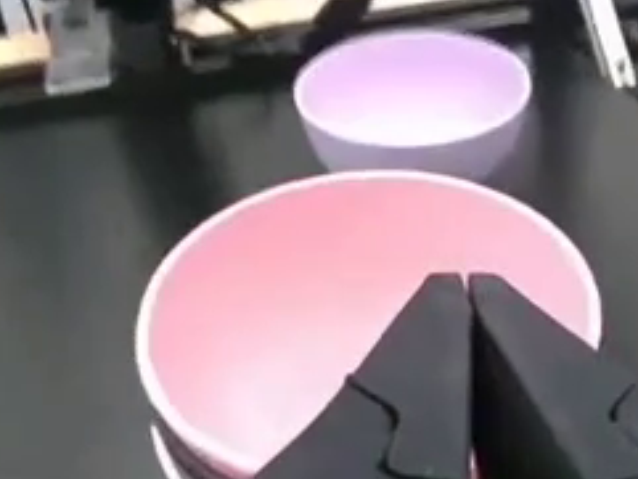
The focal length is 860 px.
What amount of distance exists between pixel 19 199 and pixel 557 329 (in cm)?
57.6

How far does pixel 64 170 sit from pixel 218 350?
37.0 cm

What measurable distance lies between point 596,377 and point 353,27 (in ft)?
2.292

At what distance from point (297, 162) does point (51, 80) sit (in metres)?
0.243

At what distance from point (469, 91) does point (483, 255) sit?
29.3cm

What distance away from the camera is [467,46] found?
584mm

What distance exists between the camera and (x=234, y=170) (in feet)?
2.032

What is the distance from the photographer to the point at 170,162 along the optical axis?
636 millimetres

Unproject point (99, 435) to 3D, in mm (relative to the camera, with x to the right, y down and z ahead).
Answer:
(-107, 95, 440)

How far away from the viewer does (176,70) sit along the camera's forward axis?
72.0cm

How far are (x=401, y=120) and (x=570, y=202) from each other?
0.431ft

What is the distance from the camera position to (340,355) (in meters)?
0.341

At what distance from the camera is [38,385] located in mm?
471

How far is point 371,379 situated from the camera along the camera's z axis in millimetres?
76

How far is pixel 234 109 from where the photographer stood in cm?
69.1

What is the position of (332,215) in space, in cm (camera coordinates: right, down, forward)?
(0.6, -1.0, 33.0)

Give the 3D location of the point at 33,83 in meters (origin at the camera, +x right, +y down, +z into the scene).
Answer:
(-0.241, -0.134, 0.739)

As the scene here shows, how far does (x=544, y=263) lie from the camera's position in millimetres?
290
